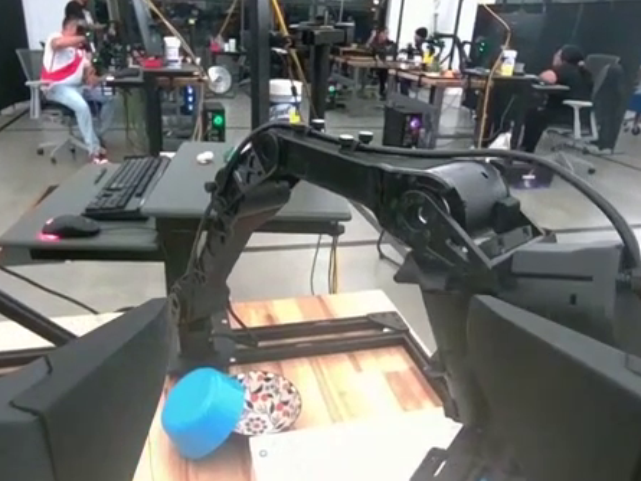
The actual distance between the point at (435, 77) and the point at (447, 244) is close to 5.6 m.
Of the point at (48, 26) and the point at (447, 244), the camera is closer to the point at (447, 244).
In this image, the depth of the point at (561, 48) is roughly 5.1 m.
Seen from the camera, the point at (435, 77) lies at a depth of 5.4 m.
